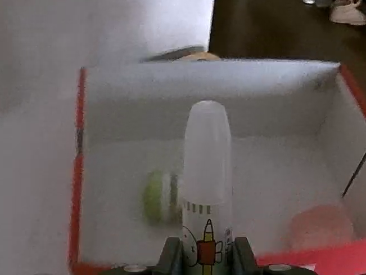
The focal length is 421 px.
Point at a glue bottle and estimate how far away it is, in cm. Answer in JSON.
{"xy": [206, 200], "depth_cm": 12.0}
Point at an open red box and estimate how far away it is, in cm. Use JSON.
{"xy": [329, 257], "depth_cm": 29.0}
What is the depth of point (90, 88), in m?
0.395
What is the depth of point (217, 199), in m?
0.120
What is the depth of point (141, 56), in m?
1.311
